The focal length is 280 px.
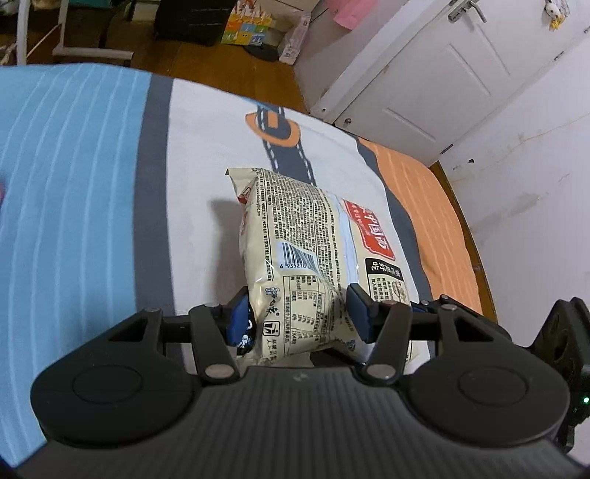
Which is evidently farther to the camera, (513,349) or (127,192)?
(127,192)

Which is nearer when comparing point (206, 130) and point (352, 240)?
point (352, 240)

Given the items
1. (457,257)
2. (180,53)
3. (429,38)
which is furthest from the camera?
(180,53)

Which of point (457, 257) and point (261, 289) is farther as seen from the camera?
point (457, 257)

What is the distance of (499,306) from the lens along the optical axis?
4.132 feet

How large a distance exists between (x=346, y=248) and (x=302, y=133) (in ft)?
0.873

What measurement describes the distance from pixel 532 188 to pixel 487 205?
0.331 metres

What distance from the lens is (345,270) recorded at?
0.571ft

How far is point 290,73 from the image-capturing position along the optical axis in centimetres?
142.0

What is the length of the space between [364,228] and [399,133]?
1.460 metres

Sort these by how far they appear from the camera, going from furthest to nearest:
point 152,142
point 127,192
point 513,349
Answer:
point 152,142, point 127,192, point 513,349

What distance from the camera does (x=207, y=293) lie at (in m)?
0.220

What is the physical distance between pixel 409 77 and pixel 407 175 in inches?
35.85

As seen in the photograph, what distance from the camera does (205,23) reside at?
1.009 metres

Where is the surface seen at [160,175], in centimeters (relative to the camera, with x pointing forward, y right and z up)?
(24.8, -13.7, 5.3)

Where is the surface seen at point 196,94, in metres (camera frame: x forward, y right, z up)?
(0.325, -0.139, 0.182)

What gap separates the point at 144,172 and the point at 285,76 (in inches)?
54.93

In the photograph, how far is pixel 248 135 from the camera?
0.341m

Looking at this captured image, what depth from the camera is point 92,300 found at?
0.543 ft

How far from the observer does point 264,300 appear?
0.450 feet

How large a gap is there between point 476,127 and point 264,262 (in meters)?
1.856

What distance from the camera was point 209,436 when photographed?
39 mm

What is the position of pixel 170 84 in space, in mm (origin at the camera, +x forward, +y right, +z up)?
(308, -174, 196)
